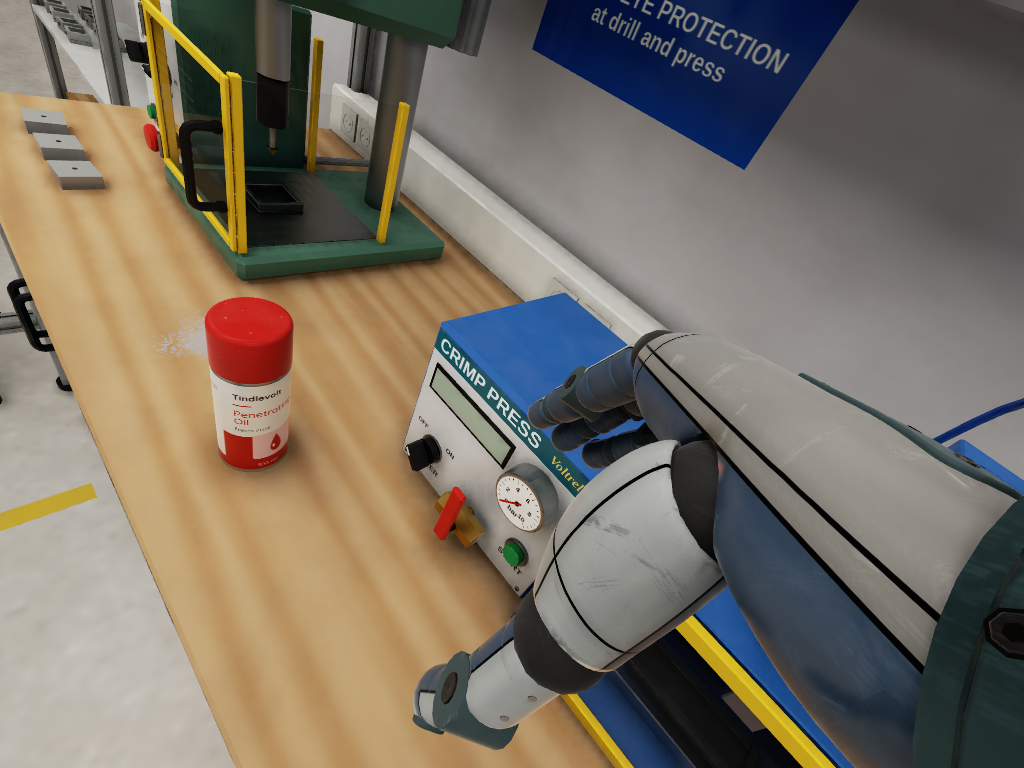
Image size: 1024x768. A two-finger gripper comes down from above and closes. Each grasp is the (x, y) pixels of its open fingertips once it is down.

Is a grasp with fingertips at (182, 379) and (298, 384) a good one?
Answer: No

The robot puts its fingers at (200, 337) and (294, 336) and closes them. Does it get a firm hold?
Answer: Yes

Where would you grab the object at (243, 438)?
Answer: [[191, 346], [304, 348]]

